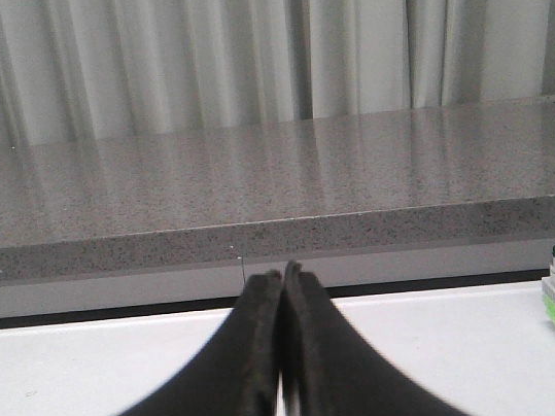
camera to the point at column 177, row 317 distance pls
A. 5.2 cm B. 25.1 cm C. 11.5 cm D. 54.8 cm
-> D
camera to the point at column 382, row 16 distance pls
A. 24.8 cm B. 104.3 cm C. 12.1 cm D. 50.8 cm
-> B
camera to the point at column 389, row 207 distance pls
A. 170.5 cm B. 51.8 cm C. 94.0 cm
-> B
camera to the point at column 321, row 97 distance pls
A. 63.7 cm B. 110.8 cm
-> B
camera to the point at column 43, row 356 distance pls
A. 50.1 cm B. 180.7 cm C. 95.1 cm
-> A
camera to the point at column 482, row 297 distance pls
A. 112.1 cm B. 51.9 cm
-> B
